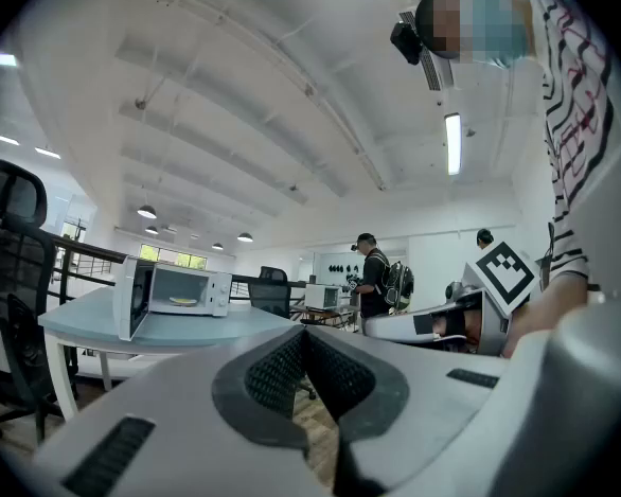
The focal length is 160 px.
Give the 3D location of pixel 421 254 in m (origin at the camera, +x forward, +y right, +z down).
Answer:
(3.064, 2.372, 0.137)

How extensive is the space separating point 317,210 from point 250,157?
253.3cm

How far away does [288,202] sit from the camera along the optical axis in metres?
5.22

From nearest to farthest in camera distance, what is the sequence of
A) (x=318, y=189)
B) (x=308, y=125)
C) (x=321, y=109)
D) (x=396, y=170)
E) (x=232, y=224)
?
(x=321, y=109)
(x=308, y=125)
(x=396, y=170)
(x=318, y=189)
(x=232, y=224)

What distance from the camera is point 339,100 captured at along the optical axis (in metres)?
1.76

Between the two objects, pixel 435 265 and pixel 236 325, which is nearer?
pixel 236 325

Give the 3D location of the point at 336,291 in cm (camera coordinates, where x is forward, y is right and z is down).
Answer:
(192.4, 32.1, 53.6)

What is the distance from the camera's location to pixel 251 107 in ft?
7.08

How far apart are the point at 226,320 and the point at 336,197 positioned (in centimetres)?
460.1

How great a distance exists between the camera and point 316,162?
11.463 ft

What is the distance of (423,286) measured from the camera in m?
2.89

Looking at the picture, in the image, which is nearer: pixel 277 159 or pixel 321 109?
pixel 321 109

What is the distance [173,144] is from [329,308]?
465.9 cm

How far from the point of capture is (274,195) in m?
4.82

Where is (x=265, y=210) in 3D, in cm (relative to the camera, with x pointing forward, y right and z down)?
(546.0, -159.3, -136.0)

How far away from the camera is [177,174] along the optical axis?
10.944 ft

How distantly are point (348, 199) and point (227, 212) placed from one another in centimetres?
421.4

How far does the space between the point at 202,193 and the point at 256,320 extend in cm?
511.9

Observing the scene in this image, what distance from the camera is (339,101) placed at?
69.86 inches

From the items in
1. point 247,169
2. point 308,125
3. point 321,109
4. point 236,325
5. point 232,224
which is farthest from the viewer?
point 232,224

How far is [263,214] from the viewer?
228.17 inches

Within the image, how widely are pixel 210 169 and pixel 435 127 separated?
5.03 metres

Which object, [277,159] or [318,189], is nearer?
[277,159]
